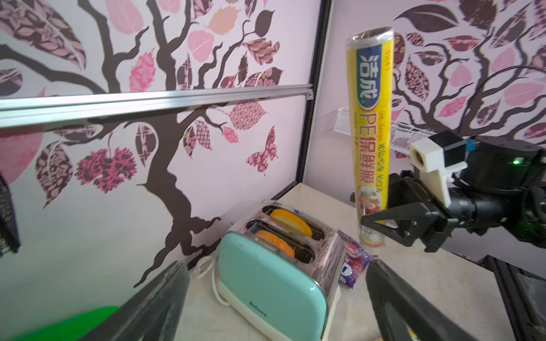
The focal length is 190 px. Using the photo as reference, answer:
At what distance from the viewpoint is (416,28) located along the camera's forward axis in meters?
0.609

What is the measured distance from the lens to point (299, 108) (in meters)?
0.821

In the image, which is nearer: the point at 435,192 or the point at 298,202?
the point at 435,192

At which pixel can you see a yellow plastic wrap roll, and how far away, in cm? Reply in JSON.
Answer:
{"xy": [371, 141], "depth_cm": 21.3}

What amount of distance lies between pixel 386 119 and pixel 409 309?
17.8 cm

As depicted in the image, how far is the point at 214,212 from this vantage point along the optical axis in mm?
593

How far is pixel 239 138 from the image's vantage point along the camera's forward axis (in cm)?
59.0

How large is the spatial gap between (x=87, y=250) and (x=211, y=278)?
0.865ft

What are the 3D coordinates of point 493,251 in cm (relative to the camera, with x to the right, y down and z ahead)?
(73.7, 27.8, 64.3)

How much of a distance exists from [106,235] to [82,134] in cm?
18.9

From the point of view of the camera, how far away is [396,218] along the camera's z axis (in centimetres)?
25.8

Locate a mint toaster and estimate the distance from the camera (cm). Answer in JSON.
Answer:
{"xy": [272, 283], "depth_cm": 34.7}

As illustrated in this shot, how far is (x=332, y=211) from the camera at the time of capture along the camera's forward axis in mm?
785

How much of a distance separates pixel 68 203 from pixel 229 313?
1.207 feet

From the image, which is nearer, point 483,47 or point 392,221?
point 392,221

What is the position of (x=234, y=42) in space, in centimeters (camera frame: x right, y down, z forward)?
(-9.9, -27.6, 46.5)

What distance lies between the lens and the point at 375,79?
17.9 cm

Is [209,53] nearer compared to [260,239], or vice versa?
[260,239]

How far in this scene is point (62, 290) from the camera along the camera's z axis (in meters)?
0.338
